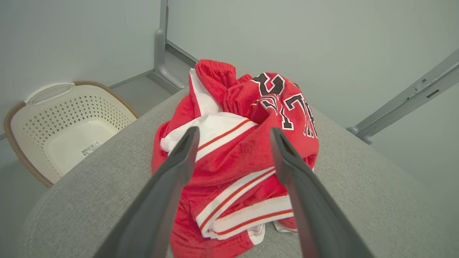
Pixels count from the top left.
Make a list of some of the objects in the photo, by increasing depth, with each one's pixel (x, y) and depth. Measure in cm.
- red jacket: [233, 189]; 18.3 cm
- white plastic basket: [59, 125]; 52.2 cm

